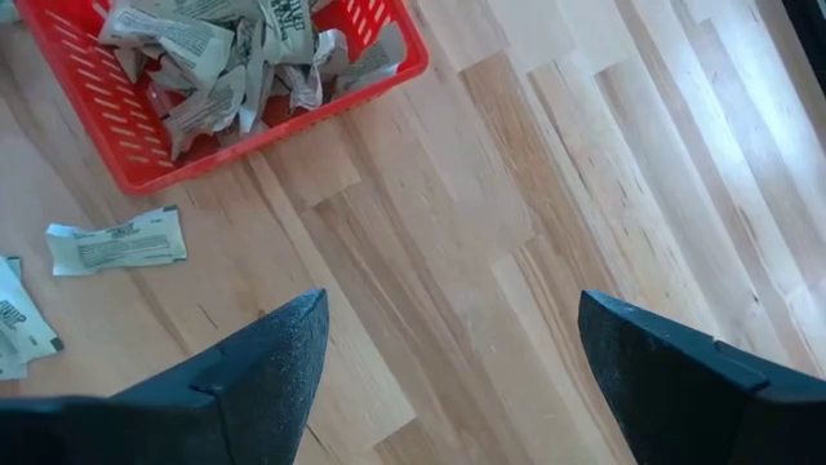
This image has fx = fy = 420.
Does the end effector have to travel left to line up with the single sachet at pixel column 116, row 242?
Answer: yes
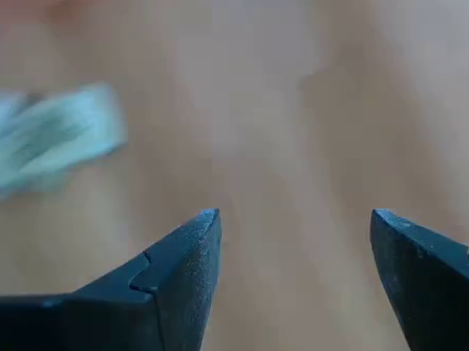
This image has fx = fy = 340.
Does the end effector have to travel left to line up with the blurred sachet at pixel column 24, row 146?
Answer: yes
